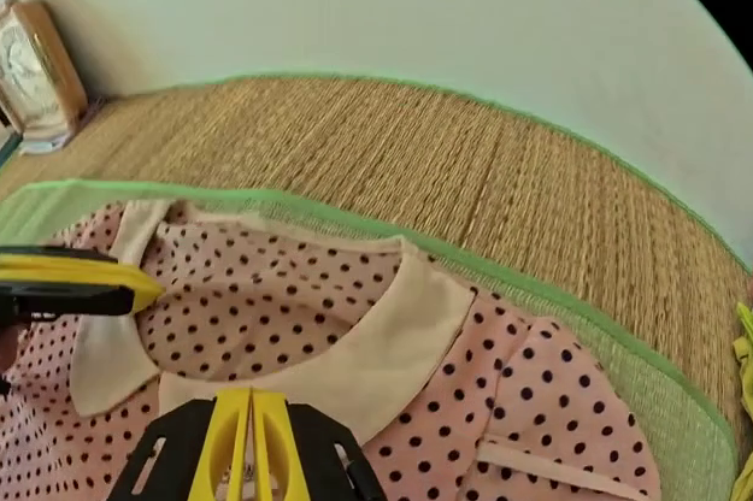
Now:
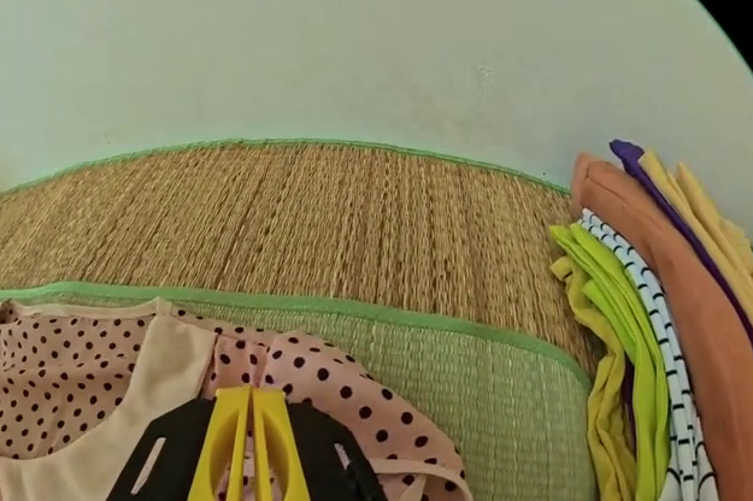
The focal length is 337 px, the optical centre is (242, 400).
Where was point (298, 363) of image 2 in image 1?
[565, 356]
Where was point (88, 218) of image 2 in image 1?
[285, 128]
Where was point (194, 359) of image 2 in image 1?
[447, 316]
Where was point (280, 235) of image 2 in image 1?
[525, 211]
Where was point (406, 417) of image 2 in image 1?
[637, 446]
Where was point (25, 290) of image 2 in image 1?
[202, 190]
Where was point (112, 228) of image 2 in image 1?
[322, 144]
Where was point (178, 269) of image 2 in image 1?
[413, 210]
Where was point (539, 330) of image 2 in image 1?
[719, 401]
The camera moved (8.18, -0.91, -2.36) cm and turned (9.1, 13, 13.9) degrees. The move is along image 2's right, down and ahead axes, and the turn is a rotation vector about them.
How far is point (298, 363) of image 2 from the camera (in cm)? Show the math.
Same point in image 1: (565, 356)
Lens distortion: too large to triangulate
Depth ≈ 16.7 cm
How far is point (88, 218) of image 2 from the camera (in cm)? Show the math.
Same point in image 1: (285, 128)
Lens distortion: too large to triangulate
Depth ≈ 28.8 cm
